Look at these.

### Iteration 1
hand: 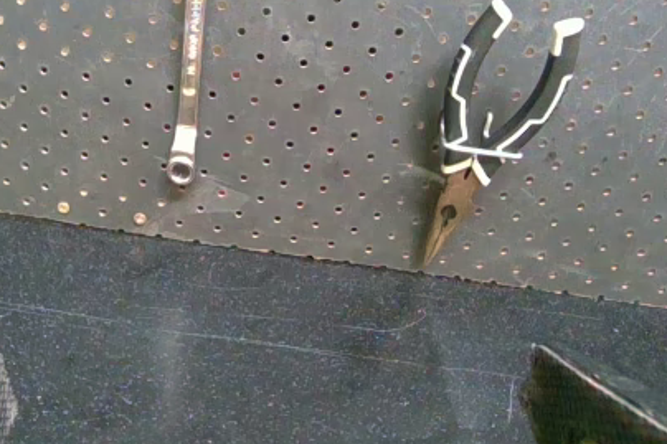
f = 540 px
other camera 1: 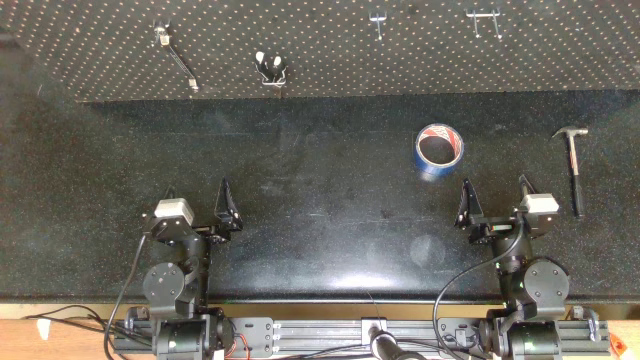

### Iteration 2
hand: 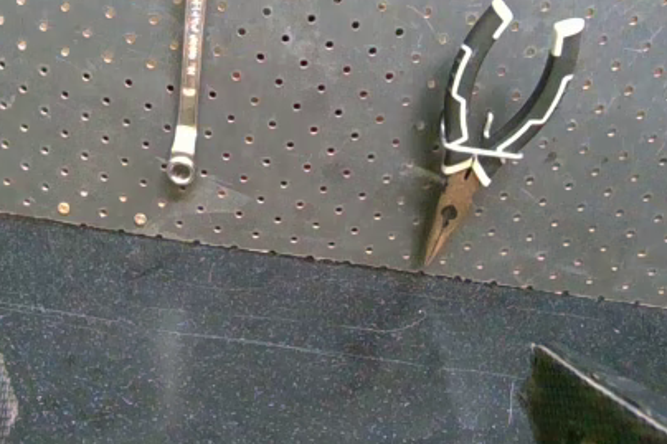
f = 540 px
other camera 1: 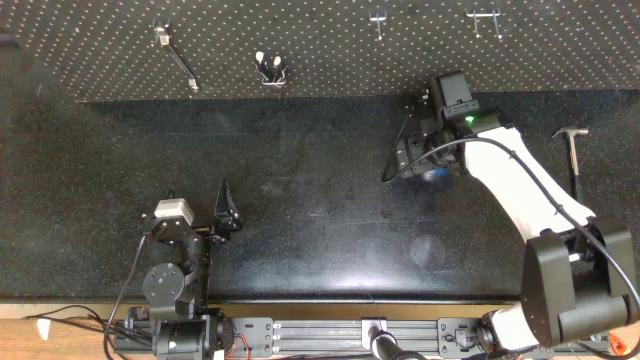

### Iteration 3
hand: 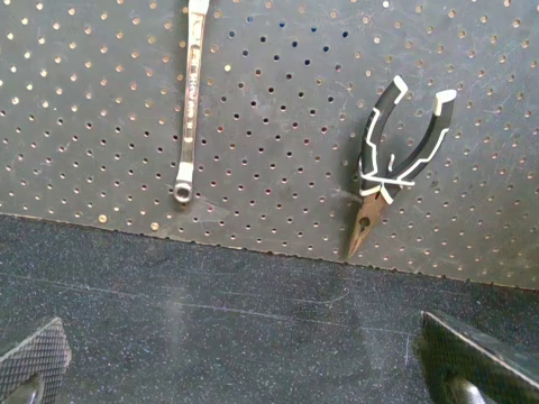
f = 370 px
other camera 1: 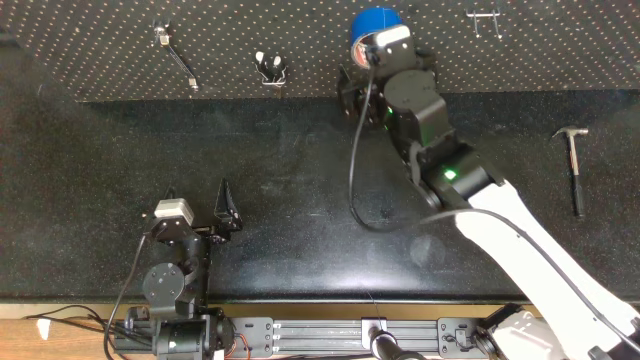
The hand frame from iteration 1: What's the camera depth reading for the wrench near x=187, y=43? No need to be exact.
0.31 m
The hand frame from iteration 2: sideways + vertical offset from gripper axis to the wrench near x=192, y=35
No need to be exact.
0.05 m to the left, 0.01 m up
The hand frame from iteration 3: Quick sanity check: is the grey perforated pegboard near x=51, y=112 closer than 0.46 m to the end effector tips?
yes
